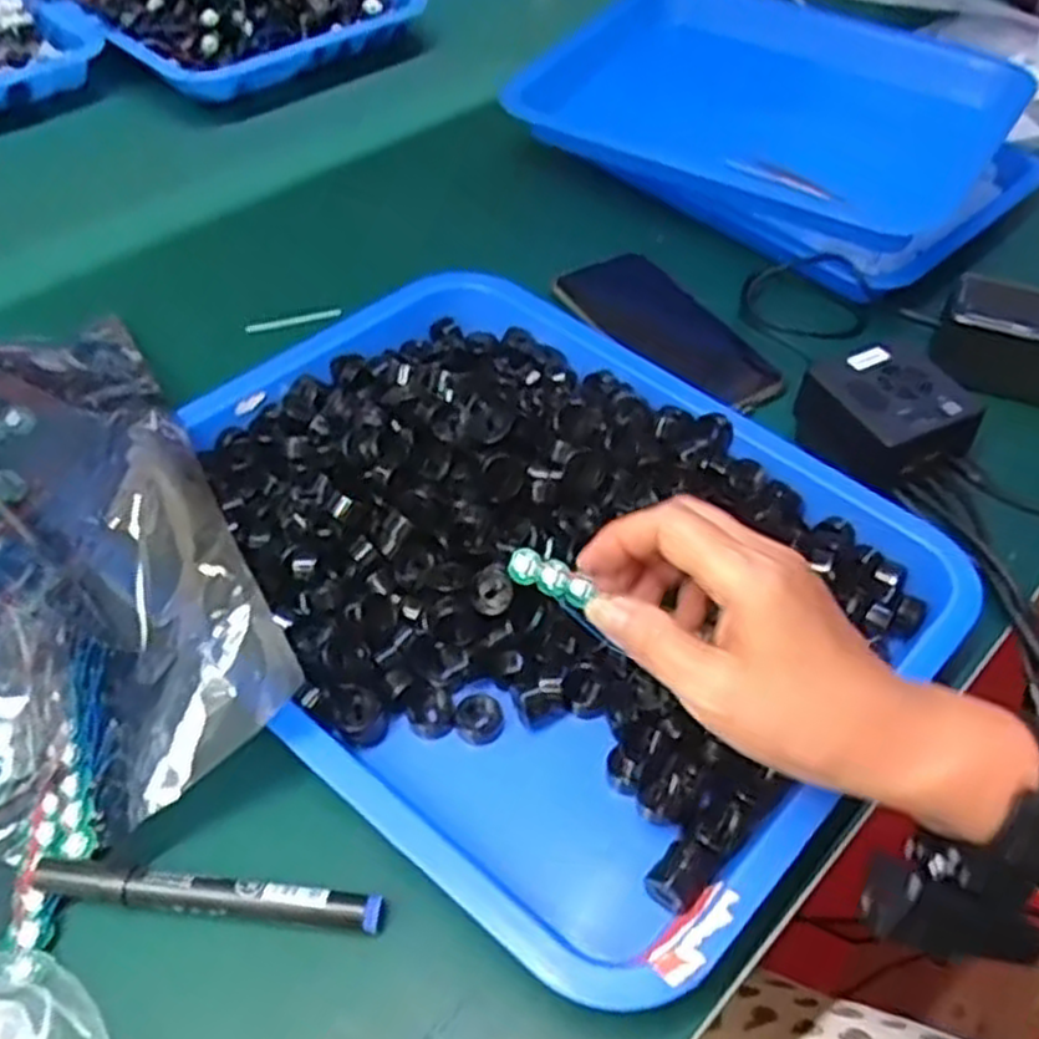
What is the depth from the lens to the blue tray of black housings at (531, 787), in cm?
47.2
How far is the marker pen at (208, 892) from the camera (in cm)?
37.5
